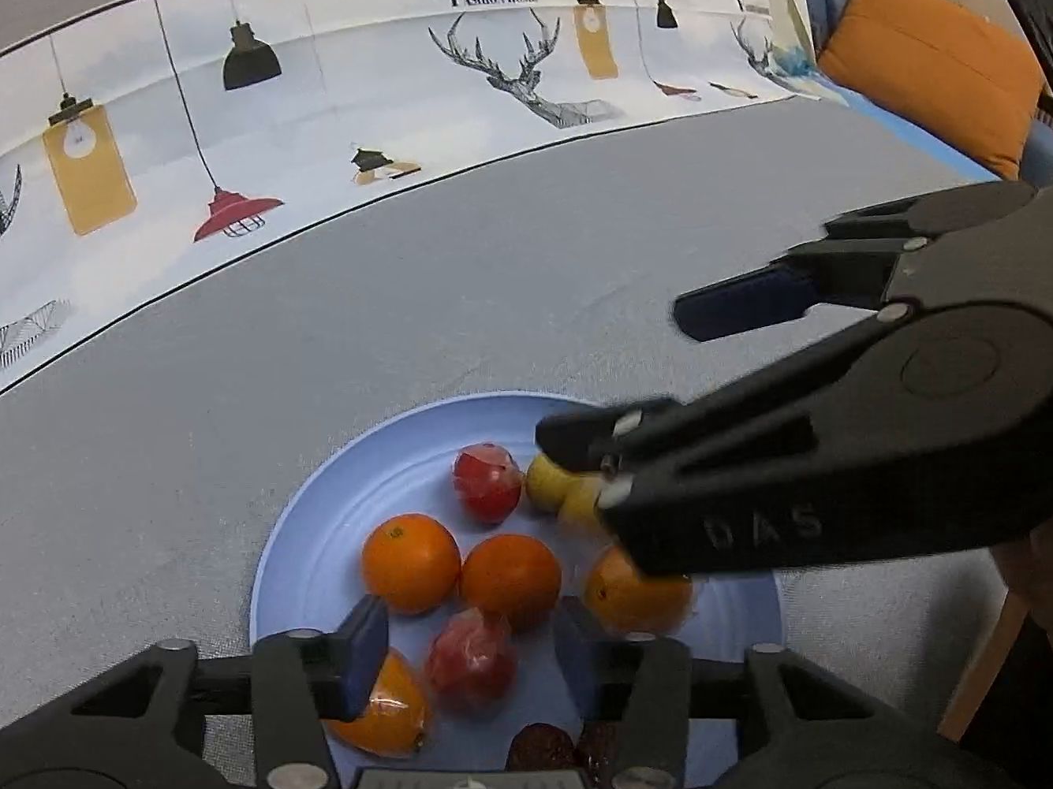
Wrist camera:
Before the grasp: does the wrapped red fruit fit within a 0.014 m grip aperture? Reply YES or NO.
NO

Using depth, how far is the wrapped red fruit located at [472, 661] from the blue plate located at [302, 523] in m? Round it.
0.09 m

